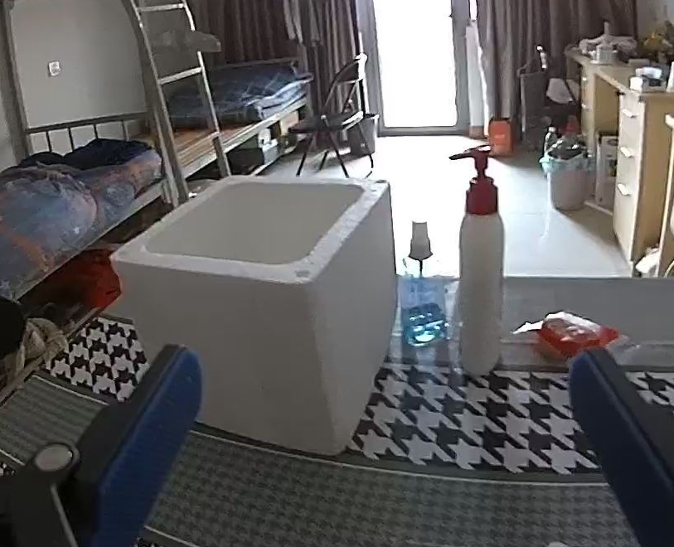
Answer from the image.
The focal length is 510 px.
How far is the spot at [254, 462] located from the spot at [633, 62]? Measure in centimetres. 272.3 centimetres
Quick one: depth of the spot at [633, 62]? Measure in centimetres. 217.9 centimetres
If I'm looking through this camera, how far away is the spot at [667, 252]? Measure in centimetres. 132.6 centimetres
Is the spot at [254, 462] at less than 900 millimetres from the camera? yes
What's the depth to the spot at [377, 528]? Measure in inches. 12.3 inches
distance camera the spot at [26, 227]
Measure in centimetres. 123.4 centimetres
